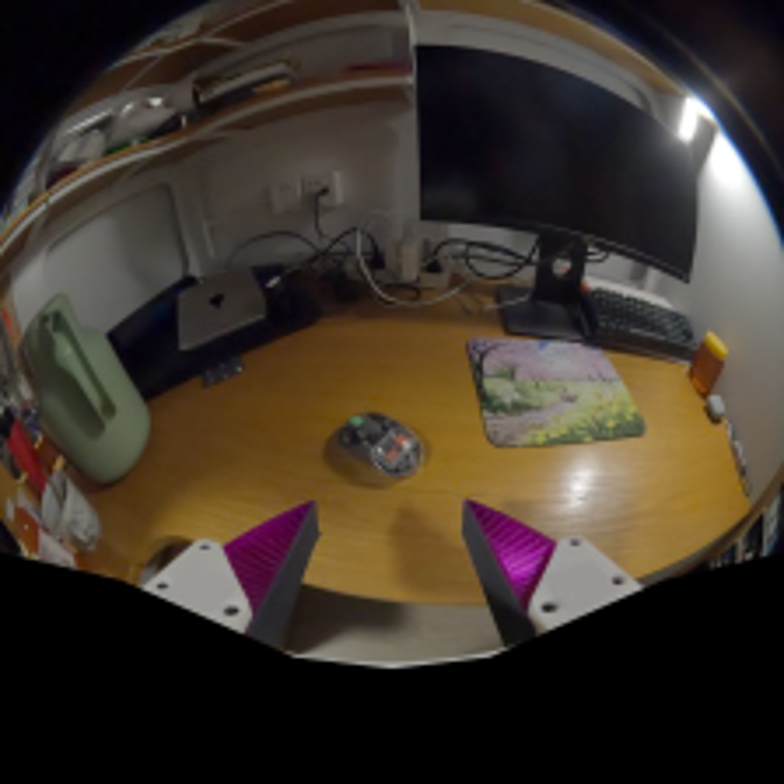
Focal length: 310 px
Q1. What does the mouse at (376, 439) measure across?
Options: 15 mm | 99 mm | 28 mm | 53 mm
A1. 53 mm

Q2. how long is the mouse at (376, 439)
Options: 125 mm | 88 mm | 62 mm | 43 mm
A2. 88 mm

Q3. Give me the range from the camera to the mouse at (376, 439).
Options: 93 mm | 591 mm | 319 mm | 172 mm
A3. 319 mm

